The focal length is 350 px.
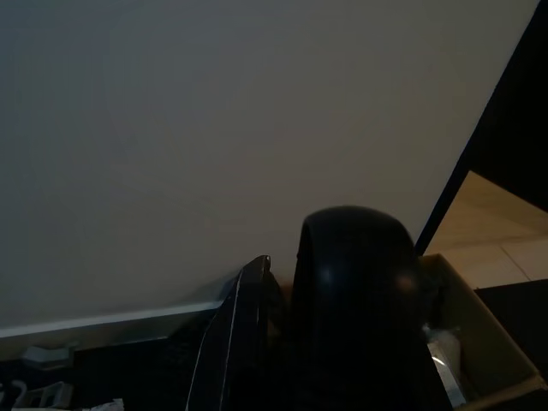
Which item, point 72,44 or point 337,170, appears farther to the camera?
point 337,170

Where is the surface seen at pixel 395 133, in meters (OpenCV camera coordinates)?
(0.178, -0.095, 0.481)

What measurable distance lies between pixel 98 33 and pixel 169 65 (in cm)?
7.0

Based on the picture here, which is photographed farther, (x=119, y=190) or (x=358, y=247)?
(x=119, y=190)

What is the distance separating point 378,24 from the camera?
0.382 m

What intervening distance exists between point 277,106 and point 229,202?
0.156 metres

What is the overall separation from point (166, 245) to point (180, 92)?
0.244 meters

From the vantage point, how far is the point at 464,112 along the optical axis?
1.589ft

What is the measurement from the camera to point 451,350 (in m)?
0.625

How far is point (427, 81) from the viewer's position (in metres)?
0.441

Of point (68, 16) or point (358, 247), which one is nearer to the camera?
point (358, 247)

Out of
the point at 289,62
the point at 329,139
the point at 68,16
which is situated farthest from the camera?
the point at 329,139

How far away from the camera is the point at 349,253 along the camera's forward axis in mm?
72

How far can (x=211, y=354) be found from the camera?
2.79 inches

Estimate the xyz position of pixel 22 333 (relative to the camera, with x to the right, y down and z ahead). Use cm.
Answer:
(-41.5, 22.6, 58.6)

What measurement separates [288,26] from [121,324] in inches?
21.82

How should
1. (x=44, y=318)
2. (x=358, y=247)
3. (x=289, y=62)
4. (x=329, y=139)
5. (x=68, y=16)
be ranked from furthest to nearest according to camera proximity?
(x=44, y=318), (x=329, y=139), (x=289, y=62), (x=68, y=16), (x=358, y=247)

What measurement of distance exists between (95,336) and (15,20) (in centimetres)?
51.9

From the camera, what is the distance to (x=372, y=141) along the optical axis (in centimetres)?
48.2

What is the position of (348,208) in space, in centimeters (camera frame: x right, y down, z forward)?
(2.0, 0.2, 8.6)

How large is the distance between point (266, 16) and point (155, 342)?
59.0 cm

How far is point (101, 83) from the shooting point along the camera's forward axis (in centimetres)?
36.7

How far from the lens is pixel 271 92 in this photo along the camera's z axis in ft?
1.341
